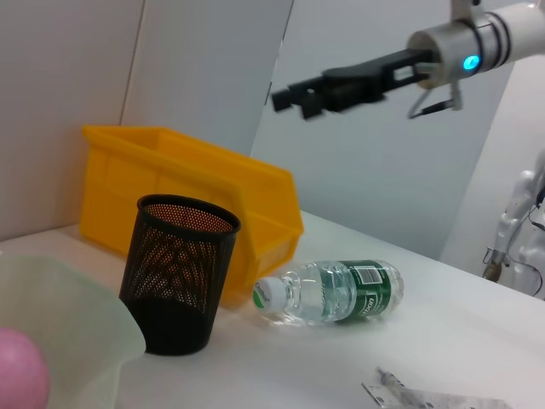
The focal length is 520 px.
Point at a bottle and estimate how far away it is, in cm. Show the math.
Pixel: (332, 290)
Opposite edges: (325, 261), (331, 320)
Span in the image = sqrt((331 - 325)^2 + (320 - 261)^2) = 59 px
True span: about 5.7 cm
Distance from the camera = focal length * true span / span in the image = 520 * 5.7 / 59 = 50.2 cm
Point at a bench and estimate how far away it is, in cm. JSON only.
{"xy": [476, 340], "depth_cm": 58.8}
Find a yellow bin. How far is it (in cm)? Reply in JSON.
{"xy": [123, 183], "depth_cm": 52.2}
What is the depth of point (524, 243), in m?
1.89
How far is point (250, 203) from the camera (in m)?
0.61
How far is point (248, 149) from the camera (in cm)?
98.6
